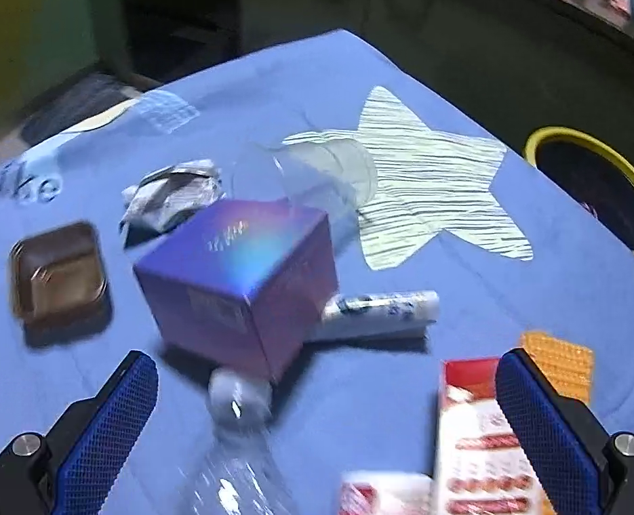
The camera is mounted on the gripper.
<question>Is the snack packet at pixel (481,474) or is the crumpled wrapper at pixel (169,196) the farther one from the camera?</question>
<answer>the crumpled wrapper</answer>
<question>I need to know which is nearer the camera, the orange sponge at pixel (563,379) or the brown tray at pixel (57,274).</question>
<answer>the orange sponge</answer>
<question>Which object, the purple box at pixel (244,284) or the white tube at pixel (380,311), has more distance to the camera?</question>
<answer>the white tube</answer>
<question>Distance of pixel (89,70) from the lens?</question>
<answer>156.8 centimetres</answer>
<question>Does the bin at pixel (597,182) lie beyond 100 centimetres of the camera? (Y/N)</question>
<answer>N</answer>
<question>Distance of pixel (582,129) from camera < 40 centimetres? (Y/N)</question>
<answer>N</answer>
<question>Which has the larger depth value, pixel (247,420) or pixel (182,85)?</question>
<answer>pixel (182,85)</answer>
<question>How far away from the viewer does pixel (179,41) sit?</question>
<answer>127.1 centimetres</answer>
